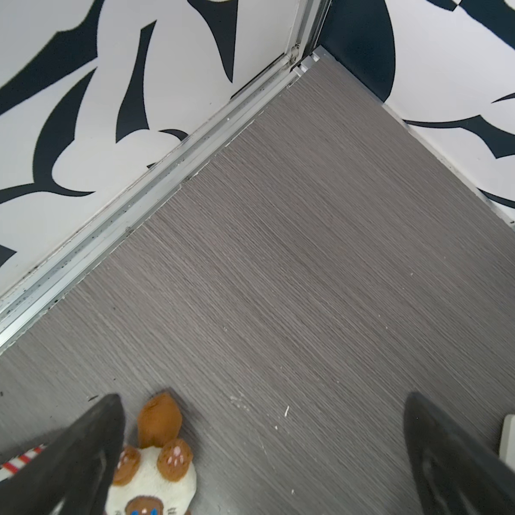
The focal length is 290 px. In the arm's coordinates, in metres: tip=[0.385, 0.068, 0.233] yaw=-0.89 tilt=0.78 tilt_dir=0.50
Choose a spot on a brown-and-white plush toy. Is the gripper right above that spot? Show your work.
Brown-and-white plush toy: at (156, 469)
Spot straight below the gripper: (220, 363)
Gap right in the picture ≈ -0.053 m
Gap up in the picture ≈ -0.074 m
Picture right, in the arm's axes = (cos(yaw), sin(yaw)) = (cos(-0.89), sin(-0.89)) = (0.629, -0.777)
Picture up, in the arm's axes = (-sin(yaw), cos(yaw)) = (0.777, 0.629)
Move = gap right × picture right + gap up × picture up = -0.053 × (0.629, -0.777) + (-0.074) × (0.777, 0.629) = (-0.091, -0.005) m
Goal = tip + move = (0.385, 0.068) + (-0.091, -0.005) = (0.294, 0.063) m
Distance to move = √((-0.091)² + (-0.005)²) = 0.091 m
Lined up (within 0.02 m)? 0.091 ≥ 0.02, so no
